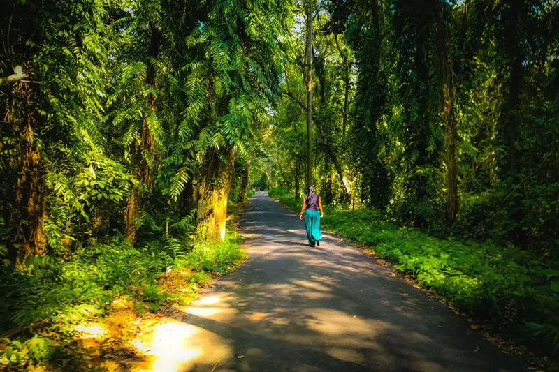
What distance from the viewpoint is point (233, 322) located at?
484cm

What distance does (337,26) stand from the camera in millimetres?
19422

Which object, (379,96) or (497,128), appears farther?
(379,96)

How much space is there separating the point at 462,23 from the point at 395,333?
37.8 feet

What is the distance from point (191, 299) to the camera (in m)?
5.80

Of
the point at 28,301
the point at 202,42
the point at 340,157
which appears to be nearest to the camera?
the point at 28,301

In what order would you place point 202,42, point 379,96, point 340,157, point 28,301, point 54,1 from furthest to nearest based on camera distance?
point 340,157 → point 379,96 → point 202,42 → point 54,1 → point 28,301

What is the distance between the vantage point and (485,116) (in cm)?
1306

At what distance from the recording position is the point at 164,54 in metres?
9.33

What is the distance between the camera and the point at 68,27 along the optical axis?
224 inches

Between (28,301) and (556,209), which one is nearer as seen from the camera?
(28,301)

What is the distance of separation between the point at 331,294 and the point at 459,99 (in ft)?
30.6

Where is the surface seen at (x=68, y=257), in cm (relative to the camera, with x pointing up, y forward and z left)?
(-178, 761, 523)

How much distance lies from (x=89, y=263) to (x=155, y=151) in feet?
12.8

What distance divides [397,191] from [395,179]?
0.72 metres

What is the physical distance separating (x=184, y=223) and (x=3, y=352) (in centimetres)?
520

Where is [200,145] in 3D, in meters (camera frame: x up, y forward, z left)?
(1.03, 7.80, 2.00)

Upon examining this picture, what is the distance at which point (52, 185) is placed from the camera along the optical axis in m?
6.04

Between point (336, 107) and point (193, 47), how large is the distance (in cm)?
1653

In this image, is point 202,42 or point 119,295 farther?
point 202,42

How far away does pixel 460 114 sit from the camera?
11.2 m

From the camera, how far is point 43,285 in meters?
4.59

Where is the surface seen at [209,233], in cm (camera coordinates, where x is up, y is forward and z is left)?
(-140, 905, 205)
